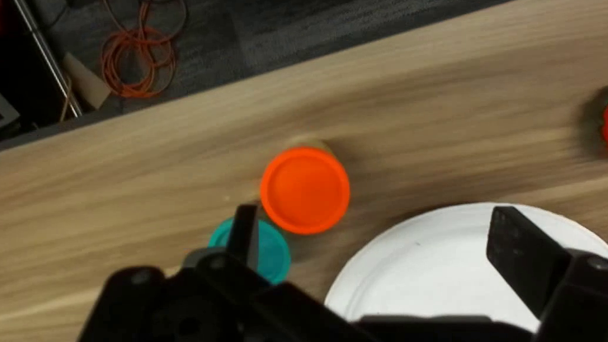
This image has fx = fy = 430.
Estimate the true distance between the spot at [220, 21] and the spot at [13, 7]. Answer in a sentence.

They're about 598 mm apart.

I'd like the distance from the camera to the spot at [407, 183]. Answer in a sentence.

The spot at [407, 183] sits about 297 mm away.

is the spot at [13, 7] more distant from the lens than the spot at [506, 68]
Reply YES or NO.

YES.

